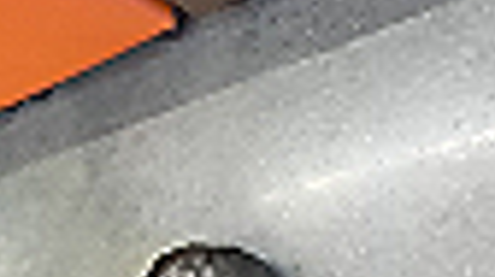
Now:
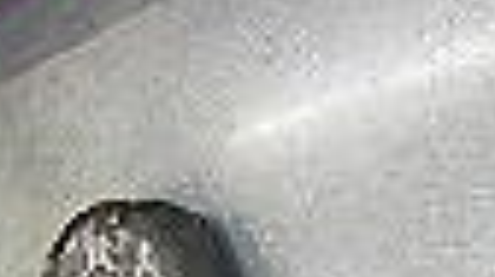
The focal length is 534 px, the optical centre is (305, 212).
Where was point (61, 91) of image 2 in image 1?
[145, 151]
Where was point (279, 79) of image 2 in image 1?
[339, 153]
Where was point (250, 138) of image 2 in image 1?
[310, 200]
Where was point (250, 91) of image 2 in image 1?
[313, 161]
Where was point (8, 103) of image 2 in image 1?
[96, 158]
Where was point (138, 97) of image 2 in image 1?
[214, 160]
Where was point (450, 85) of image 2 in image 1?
[483, 166]
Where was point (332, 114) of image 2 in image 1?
[383, 184]
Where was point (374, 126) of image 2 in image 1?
[418, 196]
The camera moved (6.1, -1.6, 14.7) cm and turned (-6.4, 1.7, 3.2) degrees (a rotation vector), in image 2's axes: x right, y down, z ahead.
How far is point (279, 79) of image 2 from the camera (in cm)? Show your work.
Match in image 1: (339, 153)
Lens distortion: small
With the camera's turn undone = (339, 153) rotated by (6.4, -1.7, -3.2) degrees = (319, 90)
Disparity in x = 319 − 279 = 40 px
Pixels from centre = 319 − 305 = 14 px
Depth = (focal length × move right − pixels from centre × move ahead) / disparity = (534 × 6.1 − 14 × 14.7) / 40 = (3257.4 − 205.8) / 40 = 3051.6 / 40 = 76.3 cm
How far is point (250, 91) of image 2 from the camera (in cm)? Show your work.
Match in image 1: (313, 161)
Lens distortion: small
With the camera's turn undone = (313, 161) rotated by (6.4, -1.7, -3.2) degrees = (293, 100)
Disparity in x = 293 − 250 = 43 px
Pixels from centre = 293 − 305 = -12 px
Depth = (focal length × move right − pixels from centre × move ahead) / disparity = (534 × 6.1 − (-12) × 14.7) / 43 = (3257.4 − (-176.4)) / 43 = 3433.8 / 43 = 79.9 cm
